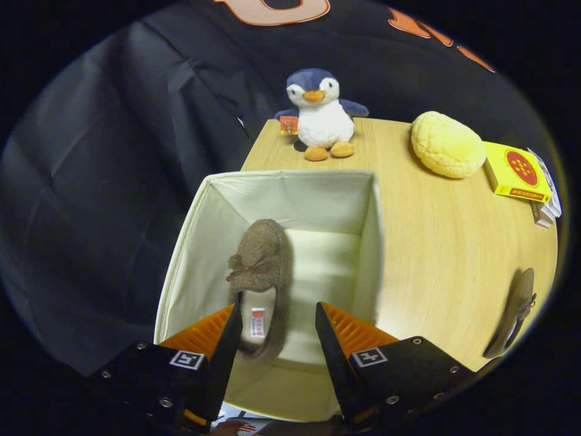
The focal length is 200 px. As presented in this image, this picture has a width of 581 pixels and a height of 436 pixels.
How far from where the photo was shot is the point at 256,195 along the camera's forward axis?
247mm

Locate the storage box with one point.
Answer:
[370,230]

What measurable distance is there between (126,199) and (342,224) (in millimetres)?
627

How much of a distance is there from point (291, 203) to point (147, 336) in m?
0.724

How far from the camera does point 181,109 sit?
21.52 inches

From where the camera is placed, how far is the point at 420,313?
23.2 cm

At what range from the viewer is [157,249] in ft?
1.910

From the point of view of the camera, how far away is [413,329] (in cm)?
22.1

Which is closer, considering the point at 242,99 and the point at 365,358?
the point at 365,358

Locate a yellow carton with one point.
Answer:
(515,172)

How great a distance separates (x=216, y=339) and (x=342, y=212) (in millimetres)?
219

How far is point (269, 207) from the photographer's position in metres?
0.270

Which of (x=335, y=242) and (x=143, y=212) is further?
(x=143, y=212)

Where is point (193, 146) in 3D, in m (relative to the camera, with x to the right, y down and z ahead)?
(-0.375, -0.326, 0.669)

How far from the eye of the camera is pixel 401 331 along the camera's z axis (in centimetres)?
22.7

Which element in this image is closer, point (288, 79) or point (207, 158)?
point (288, 79)

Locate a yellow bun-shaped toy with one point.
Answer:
(447, 144)

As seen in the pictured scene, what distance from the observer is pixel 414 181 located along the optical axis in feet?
1.151

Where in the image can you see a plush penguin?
(321,115)

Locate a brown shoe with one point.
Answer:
[264, 266]

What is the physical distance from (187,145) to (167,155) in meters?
0.091

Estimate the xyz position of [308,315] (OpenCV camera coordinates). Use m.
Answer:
(0.029, 0.169, 0.269)

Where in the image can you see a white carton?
(555, 208)
